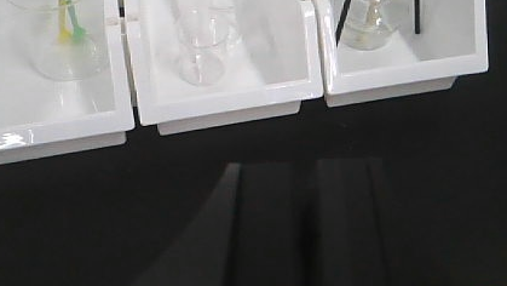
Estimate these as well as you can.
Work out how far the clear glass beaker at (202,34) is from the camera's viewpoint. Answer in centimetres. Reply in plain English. Roughly 60.5 cm from the viewpoint.
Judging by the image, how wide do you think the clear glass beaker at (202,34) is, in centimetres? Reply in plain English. I'd estimate 4.4 cm.
